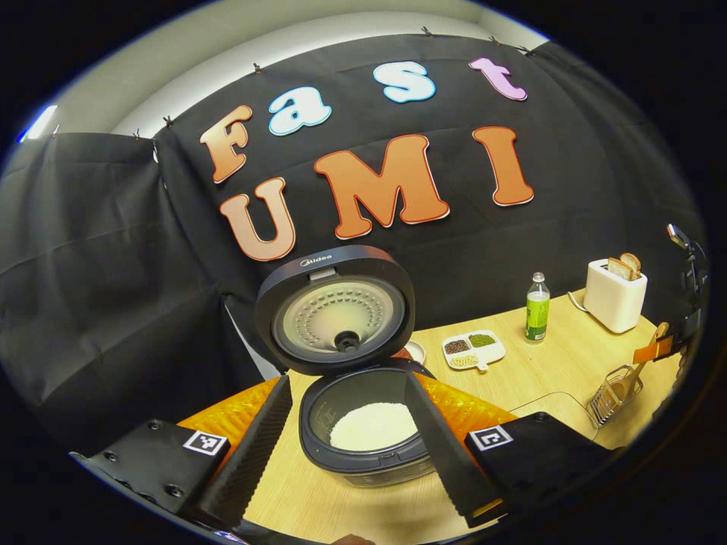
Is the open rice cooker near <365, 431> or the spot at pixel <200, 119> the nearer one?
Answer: the open rice cooker near <365, 431>
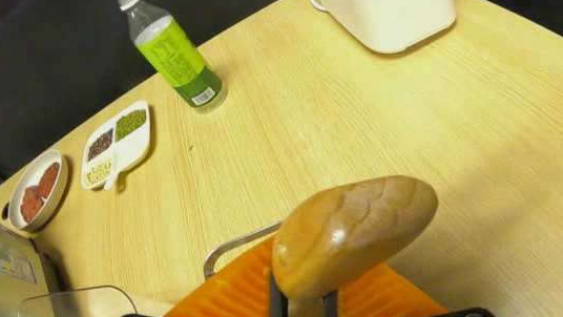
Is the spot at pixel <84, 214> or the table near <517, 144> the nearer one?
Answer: the table near <517, 144>
